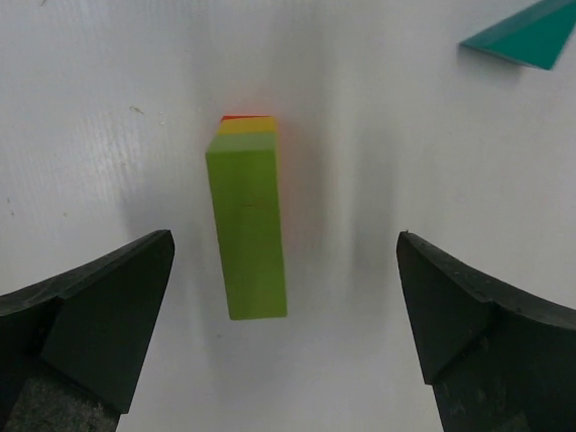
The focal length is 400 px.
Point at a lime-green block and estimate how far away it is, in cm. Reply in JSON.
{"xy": [241, 159], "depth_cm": 13.8}
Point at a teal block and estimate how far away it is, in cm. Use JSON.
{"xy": [530, 38], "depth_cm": 16.3}
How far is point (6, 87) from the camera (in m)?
0.185
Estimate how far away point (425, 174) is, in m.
0.212
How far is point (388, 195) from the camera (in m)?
0.216
